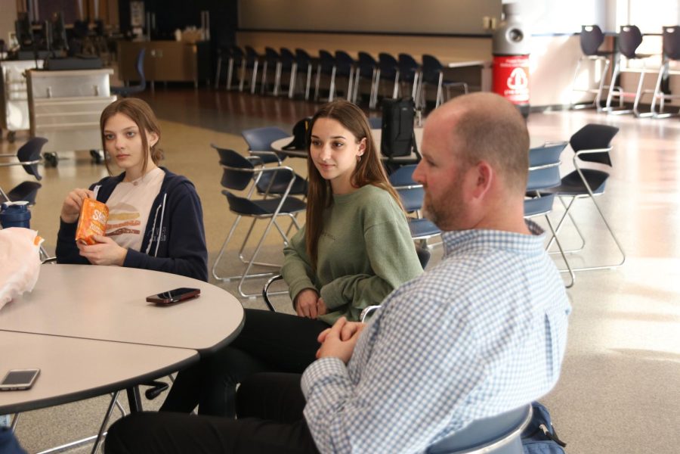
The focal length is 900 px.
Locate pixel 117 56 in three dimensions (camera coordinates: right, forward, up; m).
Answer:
(-5.07, 20.45, 3.89)

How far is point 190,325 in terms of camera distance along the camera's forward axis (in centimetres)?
223

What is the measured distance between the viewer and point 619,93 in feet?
42.3

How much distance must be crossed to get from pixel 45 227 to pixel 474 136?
5.36m

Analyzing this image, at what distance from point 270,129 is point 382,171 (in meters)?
3.29

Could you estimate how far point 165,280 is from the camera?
2672 mm

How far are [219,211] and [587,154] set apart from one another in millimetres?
2819

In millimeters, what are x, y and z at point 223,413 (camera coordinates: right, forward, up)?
(-342, 2625, -545)

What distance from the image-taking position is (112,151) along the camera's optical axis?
323cm

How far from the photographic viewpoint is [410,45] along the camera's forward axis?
14.7 m

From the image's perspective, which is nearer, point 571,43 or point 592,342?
point 592,342

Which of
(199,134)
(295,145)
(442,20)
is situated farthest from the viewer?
(442,20)

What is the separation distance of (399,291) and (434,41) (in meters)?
13.0

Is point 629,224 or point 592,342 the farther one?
point 629,224

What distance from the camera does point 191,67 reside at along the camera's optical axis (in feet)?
60.1

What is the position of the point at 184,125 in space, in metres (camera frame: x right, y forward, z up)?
(-2.15, 12.43, 1.41)

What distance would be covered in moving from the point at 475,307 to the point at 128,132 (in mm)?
1978

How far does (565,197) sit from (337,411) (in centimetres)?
616

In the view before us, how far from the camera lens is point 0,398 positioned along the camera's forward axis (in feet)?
5.98

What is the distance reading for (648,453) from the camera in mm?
3098

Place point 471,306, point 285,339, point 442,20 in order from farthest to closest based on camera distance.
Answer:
point 442,20 → point 285,339 → point 471,306

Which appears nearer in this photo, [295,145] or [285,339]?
[285,339]

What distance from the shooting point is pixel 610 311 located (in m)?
4.57
